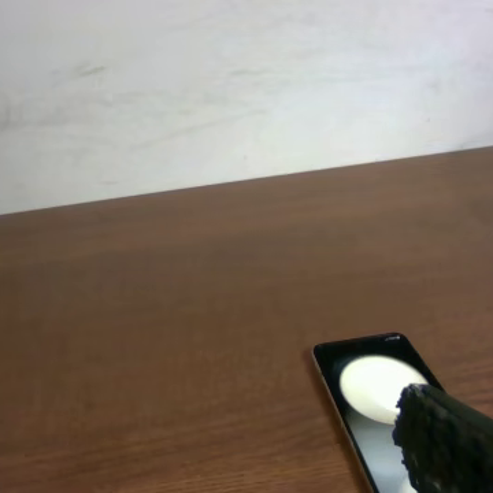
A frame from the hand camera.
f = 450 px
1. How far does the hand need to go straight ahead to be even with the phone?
approximately 4.7 inches
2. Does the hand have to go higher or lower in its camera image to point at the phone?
down
